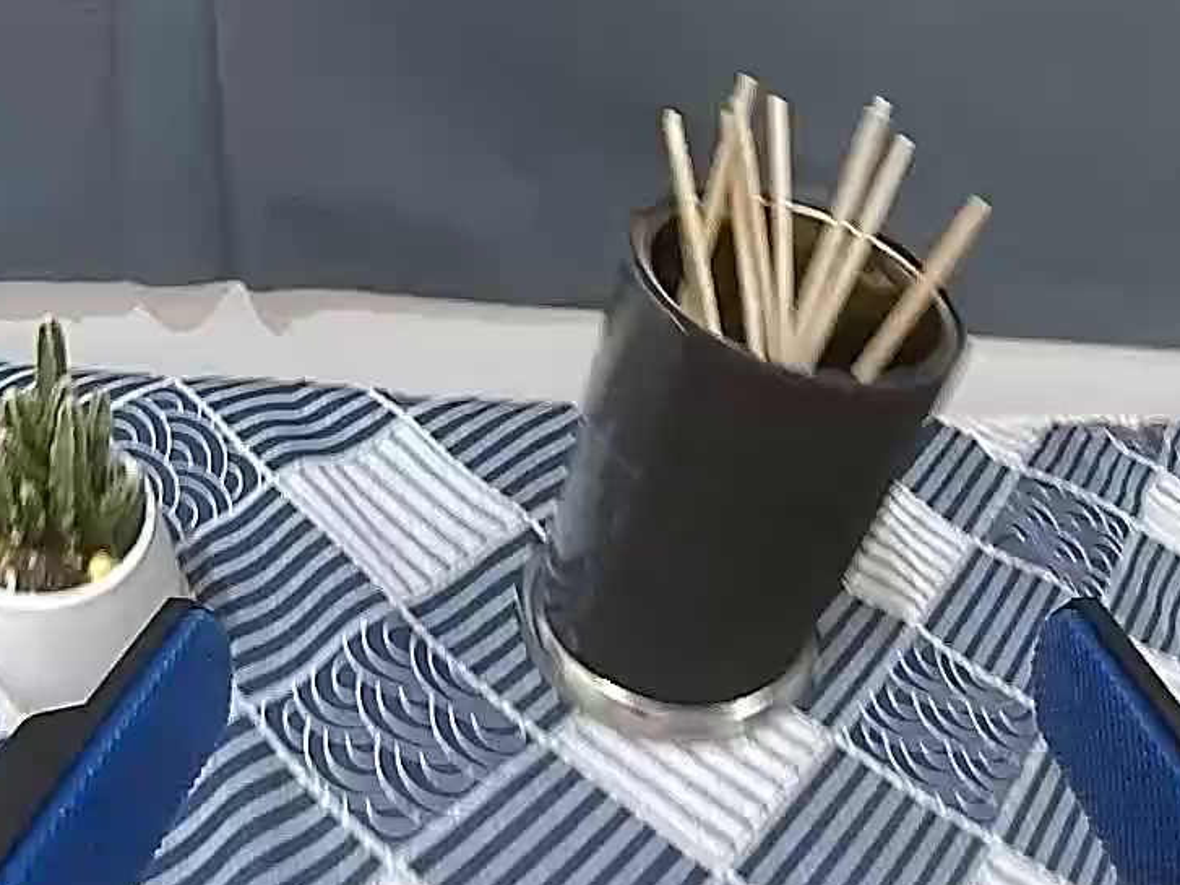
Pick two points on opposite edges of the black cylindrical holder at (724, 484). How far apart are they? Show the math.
Physical size: about 9.3 cm
Edge pixels: (582, 434), (875, 514)
Size in pixels = sqrt((875 - 582)^2 + (514 - 434)^2) = 304 px
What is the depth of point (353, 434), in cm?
42.4
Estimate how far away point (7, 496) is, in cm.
24.0
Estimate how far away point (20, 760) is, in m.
0.074
